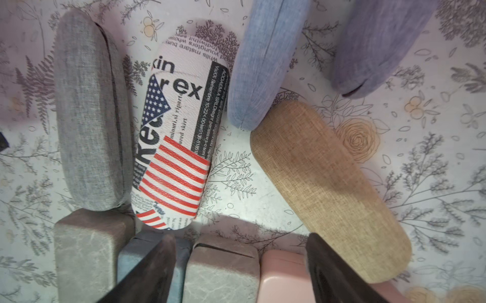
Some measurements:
* **TCP aim correction toward the flag-print case located at column 178, row 136:** left by 52 mm / up by 34 mm
* **TCP aim correction toward the grey case located at column 92, row 112:** left by 122 mm / up by 51 mm
* **side shift to align with the tan case located at column 328, row 189:** right by 72 mm
* **tool tip to the tan case located at column 328, row 189 along axis:** 49 mm
* **distance from camera to the flag-print case located at column 178, row 136:** 140 mm
* **the grey case located at column 92, row 112 ahead of fingertips along the approach axis:** 73 mm
